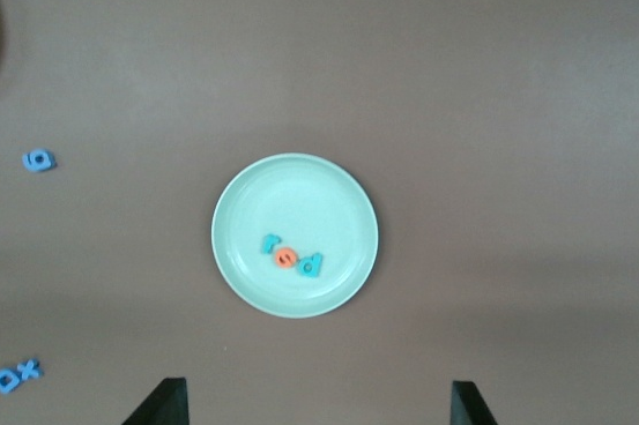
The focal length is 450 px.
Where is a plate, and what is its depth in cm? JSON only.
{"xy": [297, 200], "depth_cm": 54.5}
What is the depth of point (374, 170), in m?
0.543
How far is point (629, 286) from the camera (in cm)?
56.2
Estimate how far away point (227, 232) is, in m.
0.546
